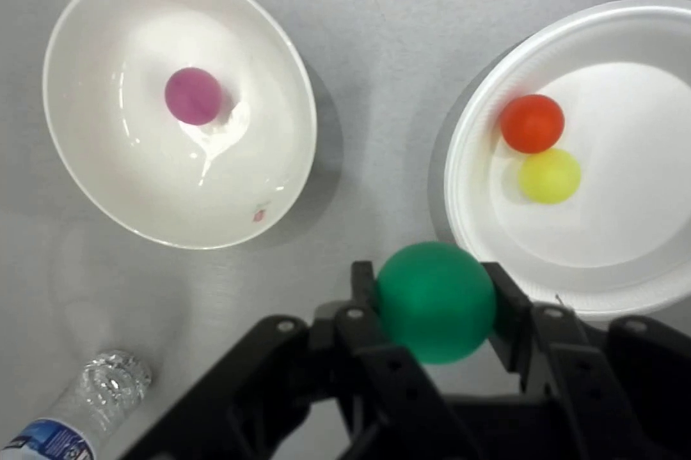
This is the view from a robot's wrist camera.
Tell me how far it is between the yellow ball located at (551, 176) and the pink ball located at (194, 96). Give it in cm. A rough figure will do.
25 cm
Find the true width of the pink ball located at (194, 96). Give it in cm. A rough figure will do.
4 cm
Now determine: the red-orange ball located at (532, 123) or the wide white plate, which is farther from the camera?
the wide white plate
